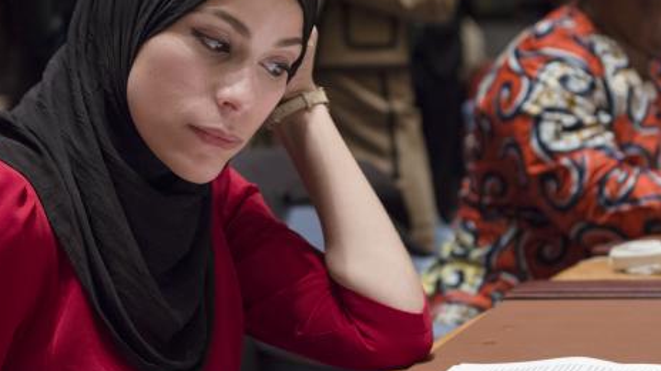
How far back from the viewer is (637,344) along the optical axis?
4.55ft

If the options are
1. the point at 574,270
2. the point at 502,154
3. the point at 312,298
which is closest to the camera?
the point at 312,298

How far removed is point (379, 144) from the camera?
3521mm

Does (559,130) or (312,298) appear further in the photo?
(559,130)

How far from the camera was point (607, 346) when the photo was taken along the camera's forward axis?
1390mm

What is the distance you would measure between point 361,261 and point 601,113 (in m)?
0.86

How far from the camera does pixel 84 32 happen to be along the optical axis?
1.42 meters

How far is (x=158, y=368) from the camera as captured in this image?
1327 mm

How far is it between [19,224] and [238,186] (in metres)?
0.47

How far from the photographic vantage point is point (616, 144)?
234 centimetres

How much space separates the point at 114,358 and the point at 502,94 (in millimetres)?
1143

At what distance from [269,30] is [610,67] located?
1140mm

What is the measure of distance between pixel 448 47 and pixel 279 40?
426cm

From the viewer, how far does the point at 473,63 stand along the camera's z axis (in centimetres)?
762

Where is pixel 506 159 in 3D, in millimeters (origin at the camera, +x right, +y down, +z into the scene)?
(275, -41, 2296)

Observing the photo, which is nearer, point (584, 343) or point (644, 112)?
point (584, 343)

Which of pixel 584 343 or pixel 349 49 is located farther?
pixel 349 49

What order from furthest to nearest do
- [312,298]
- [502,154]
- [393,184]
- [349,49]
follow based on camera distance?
[349,49] > [393,184] > [502,154] > [312,298]

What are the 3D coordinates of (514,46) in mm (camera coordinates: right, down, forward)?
(298, -224, 2365)

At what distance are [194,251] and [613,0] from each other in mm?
1254

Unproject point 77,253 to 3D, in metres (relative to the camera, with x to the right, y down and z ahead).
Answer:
(-0.21, 0.06, 1.26)

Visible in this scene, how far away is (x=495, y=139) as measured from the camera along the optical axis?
232 cm

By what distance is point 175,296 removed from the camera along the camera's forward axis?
4.53 feet
